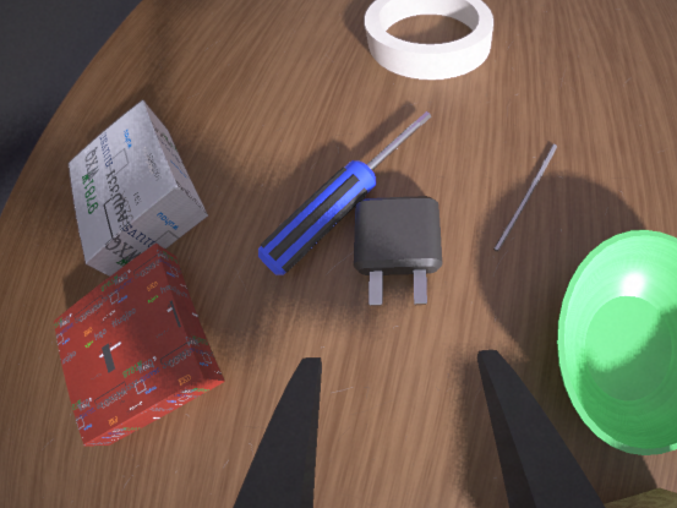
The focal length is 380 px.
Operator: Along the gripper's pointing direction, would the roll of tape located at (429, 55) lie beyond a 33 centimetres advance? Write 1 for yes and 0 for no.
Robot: 0
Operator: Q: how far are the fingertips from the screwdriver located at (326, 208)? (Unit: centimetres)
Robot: 8.9 centimetres
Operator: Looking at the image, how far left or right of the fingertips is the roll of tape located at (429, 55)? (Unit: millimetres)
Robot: right by 29 millimetres
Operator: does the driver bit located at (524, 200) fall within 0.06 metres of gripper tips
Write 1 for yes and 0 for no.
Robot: 0
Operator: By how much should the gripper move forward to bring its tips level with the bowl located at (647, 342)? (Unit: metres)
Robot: 0.005 metres
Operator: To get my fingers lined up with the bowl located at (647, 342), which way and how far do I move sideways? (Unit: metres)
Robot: right by 0.135 metres
